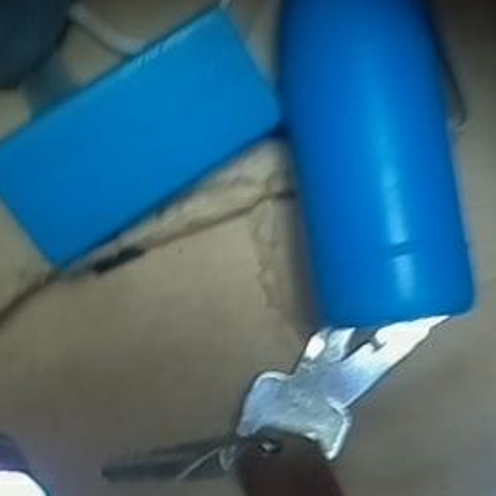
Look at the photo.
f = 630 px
Question: how wide is the blue rectangular block at pixel (94,163), more than 60 mm? True or false?
Answer: False

Question: What does the blue rectangular block at pixel (94,163) measure lengthwise?
Answer: Approx. 60 mm

Question: Find the distance between the bottle at pixel (362,100) and the camera.
Answer: Approx. 120 mm

Question: I need the actual distance from the bottle at pixel (362,100) to the blue rectangular block at pixel (94,163), not the on-screen one.
Answer: Approx. 56 mm

